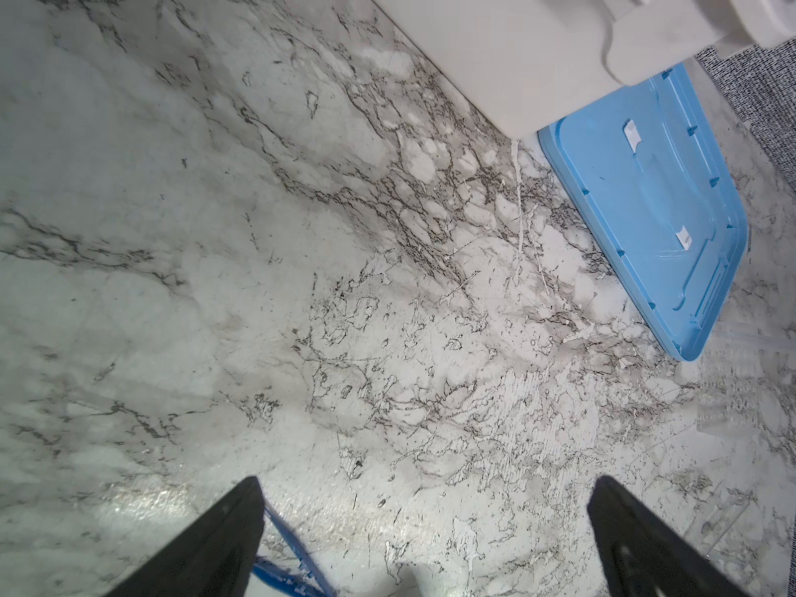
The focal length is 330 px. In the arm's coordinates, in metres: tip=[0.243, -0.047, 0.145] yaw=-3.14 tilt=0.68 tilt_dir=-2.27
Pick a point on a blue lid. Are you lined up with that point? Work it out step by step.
Blue lid: pixel (635, 156)
Going straight down, the gripper lands at: (322, 396)
Offset right in the picture ~ 0.331 m
Offset up in the picture ~ 0.215 m
Picture right, in the arm's axes = (cos(yaw), sin(yaw)) = (cos(-3.14), sin(-3.14)) = (-1.000, -0.002)
Picture up, in the arm's axes = (-sin(yaw), cos(yaw)) = (0.002, -1.000)
Move = offset right * picture right + offset up * picture up = 0.331 * (-1.000, -0.002) + 0.215 * (0.002, -1.000) = (-0.331, -0.216) m
Goal = tip + move = (0.243, -0.047) + (-0.331, -0.216) = (-0.088, -0.263) m
Distance to move = sqrt((-0.331)**2 + (-0.216)**2) = 0.395 m
Lined up (within 0.02 m)? 0.395 >= 0.02, so no
